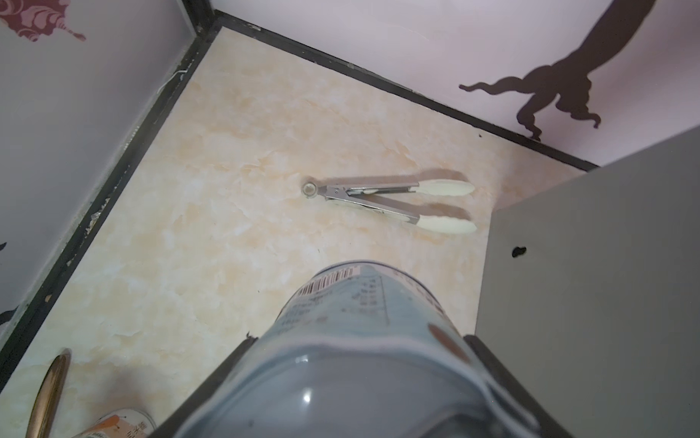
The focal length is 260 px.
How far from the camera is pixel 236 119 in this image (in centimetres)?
37.7

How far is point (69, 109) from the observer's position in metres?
0.31

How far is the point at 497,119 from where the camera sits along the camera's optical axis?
1.543 ft

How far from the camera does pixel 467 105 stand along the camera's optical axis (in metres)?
0.46

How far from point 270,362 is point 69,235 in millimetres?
456

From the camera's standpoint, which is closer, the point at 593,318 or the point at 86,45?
the point at 593,318

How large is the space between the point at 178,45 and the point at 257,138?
8.73 inches

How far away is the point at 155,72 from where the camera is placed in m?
0.40

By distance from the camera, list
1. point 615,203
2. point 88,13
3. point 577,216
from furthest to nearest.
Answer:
point 88,13 → point 577,216 → point 615,203

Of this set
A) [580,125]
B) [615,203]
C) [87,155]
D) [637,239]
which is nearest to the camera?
[637,239]

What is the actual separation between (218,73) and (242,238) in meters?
0.25

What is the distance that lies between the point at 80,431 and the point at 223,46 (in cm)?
48.1

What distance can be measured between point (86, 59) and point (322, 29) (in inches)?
12.31

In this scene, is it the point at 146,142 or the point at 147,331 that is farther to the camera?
the point at 146,142

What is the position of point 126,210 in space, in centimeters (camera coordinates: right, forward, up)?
(-28.0, 32.6, 1.1)

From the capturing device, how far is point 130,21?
336 millimetres

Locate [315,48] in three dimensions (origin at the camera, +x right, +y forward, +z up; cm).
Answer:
(-6.1, 44.5, 28.4)

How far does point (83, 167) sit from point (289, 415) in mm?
452

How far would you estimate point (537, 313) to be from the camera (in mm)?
273

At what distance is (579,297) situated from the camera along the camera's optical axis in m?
0.23

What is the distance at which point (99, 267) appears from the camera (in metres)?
0.31

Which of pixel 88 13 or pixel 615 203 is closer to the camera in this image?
pixel 615 203

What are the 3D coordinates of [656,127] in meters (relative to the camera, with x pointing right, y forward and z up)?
(0.514, 0.409, 0.143)
